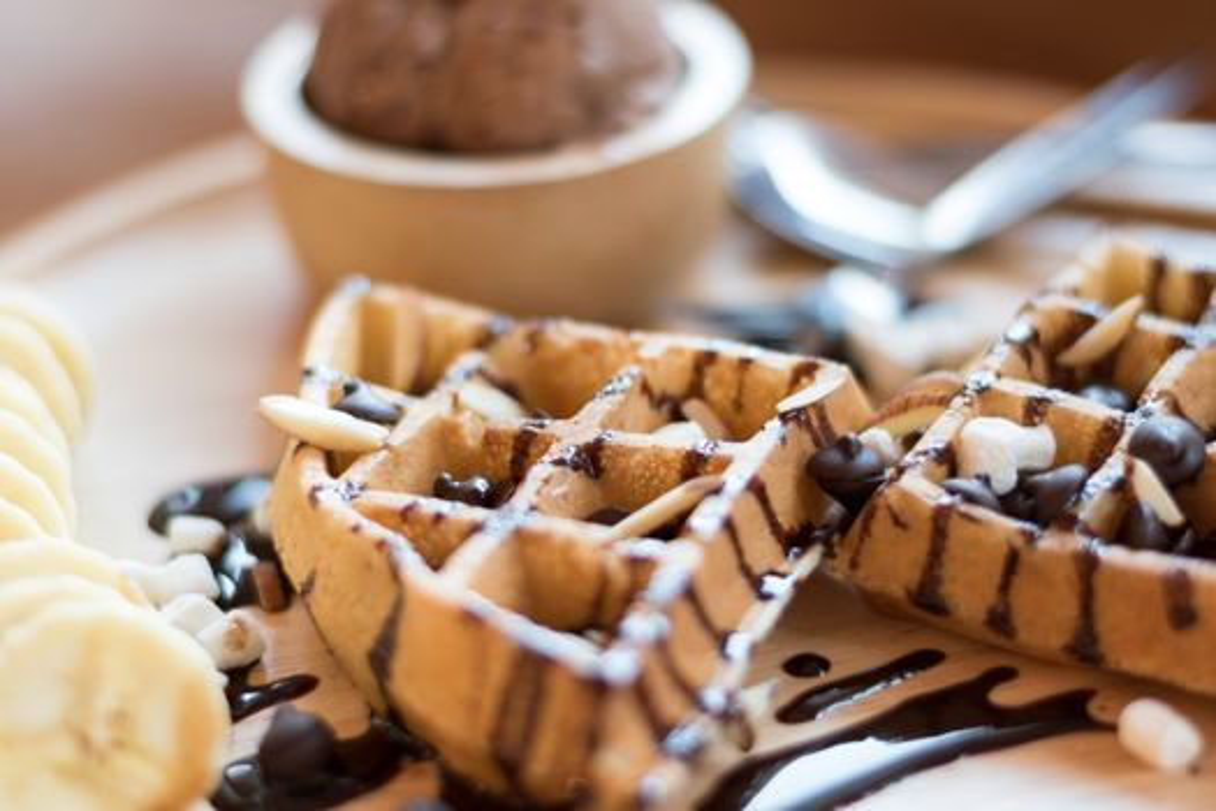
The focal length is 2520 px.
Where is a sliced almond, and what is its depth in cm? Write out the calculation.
Location: (323, 425)
Edges: (258, 404), (383, 443)
Size in pixels = √((383 − 258)² + (443 − 404)²) = 131 px
Physical size ≈ 1.8 cm
Depth = focal length × physical size ÷ size in pixels = 2520 × 1.8 ÷ 131 = 34.6 cm
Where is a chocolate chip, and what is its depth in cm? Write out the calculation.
Location: (295, 744)
Edges: (267, 777), (320, 719)
Size in pixels = √((320 − 267)² + (777 − 719)²) = 79 px
Physical size ≈ 1.0 cm
Depth = focal length × physical size ÷ size in pixels = 2520 × 1.0 ÷ 79 = 31.9 cm
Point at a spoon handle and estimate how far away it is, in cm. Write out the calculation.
Location: (1057, 154)
Edges: (923, 239), (1198, 63)
Size in pixels = √((1198 − 923)² + (239 − 63)²) = 326 px
Physical size ≈ 6.0 cm
Depth = focal length × physical size ÷ size in pixels = 2520 × 6.0 ÷ 326 = 46.4 cm
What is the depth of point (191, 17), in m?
0.60
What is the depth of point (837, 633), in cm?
35.5
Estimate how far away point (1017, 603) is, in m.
0.34
